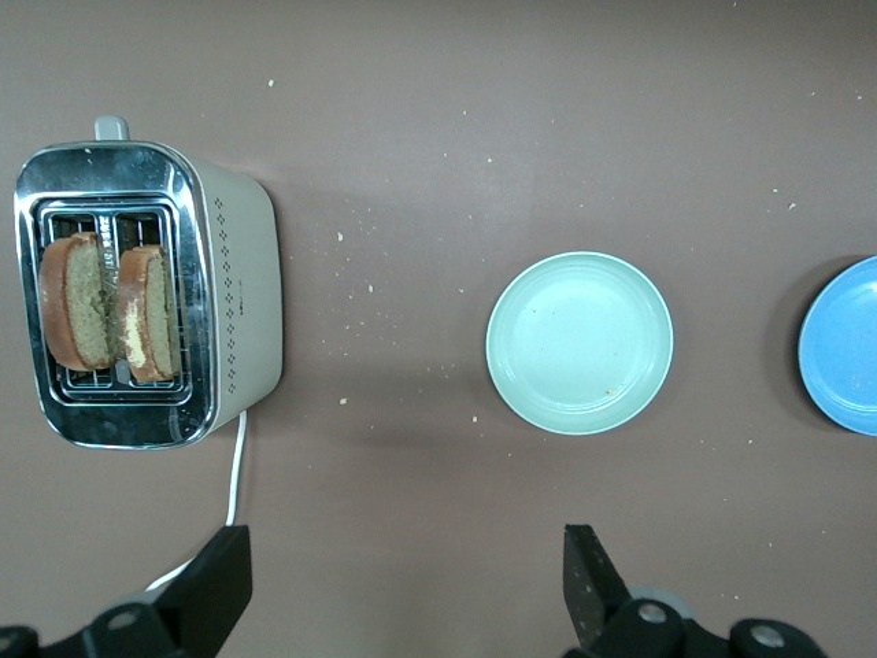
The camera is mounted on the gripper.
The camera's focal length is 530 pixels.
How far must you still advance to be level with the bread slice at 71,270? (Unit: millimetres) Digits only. 226
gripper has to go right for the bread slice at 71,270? No
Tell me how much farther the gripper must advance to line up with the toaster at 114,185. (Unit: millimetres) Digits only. 253
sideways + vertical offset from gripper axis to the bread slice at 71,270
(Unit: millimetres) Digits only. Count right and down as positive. [-260, -89]
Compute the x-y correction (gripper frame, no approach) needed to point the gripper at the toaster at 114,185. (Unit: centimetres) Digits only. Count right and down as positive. [-24.2, -15.5]
